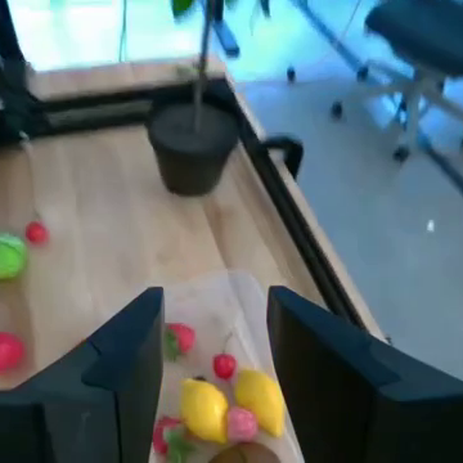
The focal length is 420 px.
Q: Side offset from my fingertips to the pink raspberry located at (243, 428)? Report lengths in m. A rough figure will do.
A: Right by 0.04 m.
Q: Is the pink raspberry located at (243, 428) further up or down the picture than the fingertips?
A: Down.
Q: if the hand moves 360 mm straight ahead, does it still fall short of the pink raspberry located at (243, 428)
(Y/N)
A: N.
